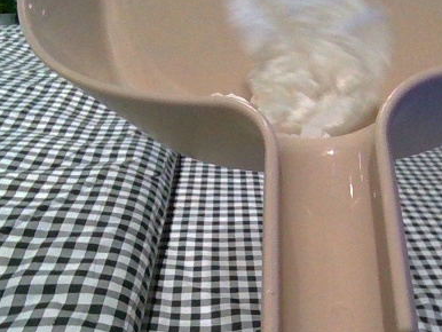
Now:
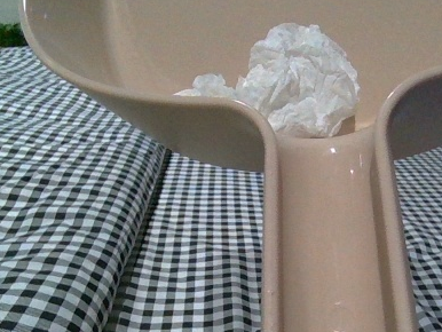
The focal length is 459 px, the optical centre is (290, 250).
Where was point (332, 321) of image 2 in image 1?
moved
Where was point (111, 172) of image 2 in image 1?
[113, 214]
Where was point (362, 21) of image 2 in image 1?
out of view
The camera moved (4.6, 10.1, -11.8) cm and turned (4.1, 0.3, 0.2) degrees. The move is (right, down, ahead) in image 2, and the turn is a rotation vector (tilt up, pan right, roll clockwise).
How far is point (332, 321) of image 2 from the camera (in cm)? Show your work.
Same point in image 1: it moved, so can't triangulate
Estimated depth ~ 9.3 cm
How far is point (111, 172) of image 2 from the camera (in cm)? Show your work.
Same point in image 1: (113, 214)
Lens distortion: small
Corrected for the turn = (113, 214) rotated by (-4.1, -0.3, -0.2) degrees = (111, 248)
Parallax in y = 248 - 172 = 76 px
Pixels from centre = 248 - 250 = -2 px
Depth = (focal length * move down - pixels from centre * move ahead) / parallax = (459 * 10.1 - (-2) * (-11.8)) / 76 = (4635.9 - 23.6) / 76 = 4612.3 / 76 = 60.7 cm
